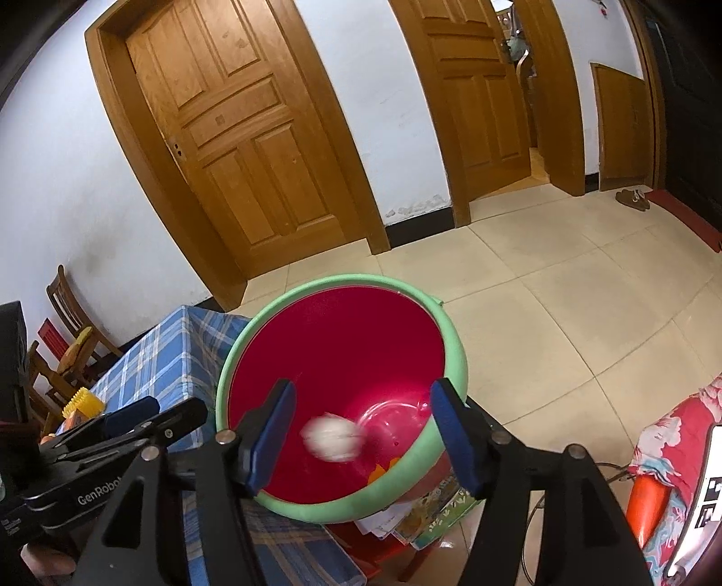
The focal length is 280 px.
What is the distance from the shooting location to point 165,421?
11.7cm

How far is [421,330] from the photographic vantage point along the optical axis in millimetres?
283

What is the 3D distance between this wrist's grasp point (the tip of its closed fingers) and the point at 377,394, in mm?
309

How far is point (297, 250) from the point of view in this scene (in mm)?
1534

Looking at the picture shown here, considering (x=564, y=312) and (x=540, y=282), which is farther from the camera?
(x=540, y=282)

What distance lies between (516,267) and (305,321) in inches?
38.49

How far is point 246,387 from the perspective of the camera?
0.29 m

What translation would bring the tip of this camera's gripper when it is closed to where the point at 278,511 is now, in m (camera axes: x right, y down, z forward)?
(-0.060, 0.105, 0.025)

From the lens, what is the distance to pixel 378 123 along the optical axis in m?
0.94

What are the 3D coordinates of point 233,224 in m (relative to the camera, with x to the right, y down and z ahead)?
(-0.716, -0.493, 1.375)

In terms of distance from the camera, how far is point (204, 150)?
1075mm

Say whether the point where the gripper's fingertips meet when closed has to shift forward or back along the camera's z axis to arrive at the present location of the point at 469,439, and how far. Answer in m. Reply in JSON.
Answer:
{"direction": "back", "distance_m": 0.050}

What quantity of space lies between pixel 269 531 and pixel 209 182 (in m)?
1.54

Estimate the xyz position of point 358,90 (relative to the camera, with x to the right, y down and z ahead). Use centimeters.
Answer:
(-1.1, -88.6, 83.9)

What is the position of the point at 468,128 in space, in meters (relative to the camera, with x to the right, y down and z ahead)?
(0.603, -1.037, 1.220)

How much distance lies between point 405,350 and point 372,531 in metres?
0.28

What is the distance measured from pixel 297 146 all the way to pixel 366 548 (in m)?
1.47

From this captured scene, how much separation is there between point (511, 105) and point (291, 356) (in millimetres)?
1925

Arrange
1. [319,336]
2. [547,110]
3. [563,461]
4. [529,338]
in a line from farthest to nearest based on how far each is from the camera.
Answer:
[547,110], [529,338], [319,336], [563,461]

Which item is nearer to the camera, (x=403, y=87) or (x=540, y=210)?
(x=403, y=87)

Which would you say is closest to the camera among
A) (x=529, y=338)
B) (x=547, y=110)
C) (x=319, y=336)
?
(x=319, y=336)

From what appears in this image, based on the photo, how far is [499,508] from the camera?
0.166ft

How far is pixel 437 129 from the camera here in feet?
3.19

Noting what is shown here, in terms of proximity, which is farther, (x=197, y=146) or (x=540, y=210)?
(x=540, y=210)

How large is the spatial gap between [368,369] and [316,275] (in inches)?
42.16

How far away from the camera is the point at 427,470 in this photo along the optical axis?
14.4cm

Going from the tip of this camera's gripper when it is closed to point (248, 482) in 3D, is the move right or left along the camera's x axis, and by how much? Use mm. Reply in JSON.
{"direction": "left", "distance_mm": 35}
